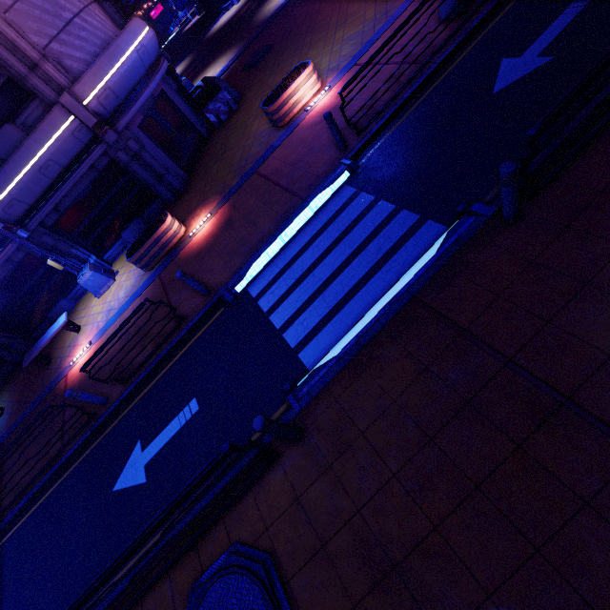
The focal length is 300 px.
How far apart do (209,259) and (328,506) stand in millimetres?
7494

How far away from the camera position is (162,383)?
8164 mm

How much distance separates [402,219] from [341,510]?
5.38 m

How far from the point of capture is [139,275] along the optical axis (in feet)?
38.6

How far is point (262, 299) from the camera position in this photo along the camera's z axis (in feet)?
25.0

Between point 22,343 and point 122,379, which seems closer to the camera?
point 122,379

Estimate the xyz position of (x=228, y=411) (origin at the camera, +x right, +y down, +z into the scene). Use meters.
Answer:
(-1.64, 2.27, 6.50)

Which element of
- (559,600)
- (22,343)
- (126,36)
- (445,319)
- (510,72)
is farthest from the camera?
(22,343)

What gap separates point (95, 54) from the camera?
10570mm

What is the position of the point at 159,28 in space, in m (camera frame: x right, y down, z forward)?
(-25.14, -47.89, 52.75)

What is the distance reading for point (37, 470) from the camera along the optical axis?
29.8 feet

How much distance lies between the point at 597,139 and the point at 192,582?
31.6ft

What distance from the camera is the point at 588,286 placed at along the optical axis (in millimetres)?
3998

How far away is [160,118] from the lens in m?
13.2

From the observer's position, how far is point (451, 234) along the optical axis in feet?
17.8

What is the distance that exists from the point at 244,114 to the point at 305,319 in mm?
12047

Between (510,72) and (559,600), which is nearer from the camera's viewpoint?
(559,600)

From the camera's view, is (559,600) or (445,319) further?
(445,319)

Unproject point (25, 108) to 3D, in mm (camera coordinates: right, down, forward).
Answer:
(-9358, -6584, 10203)

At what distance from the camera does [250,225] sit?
30.2 ft

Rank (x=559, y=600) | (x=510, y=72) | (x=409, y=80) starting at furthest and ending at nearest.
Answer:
1. (x=409, y=80)
2. (x=510, y=72)
3. (x=559, y=600)

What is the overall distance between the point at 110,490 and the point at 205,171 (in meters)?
11.9

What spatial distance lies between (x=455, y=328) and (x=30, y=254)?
51.7 ft
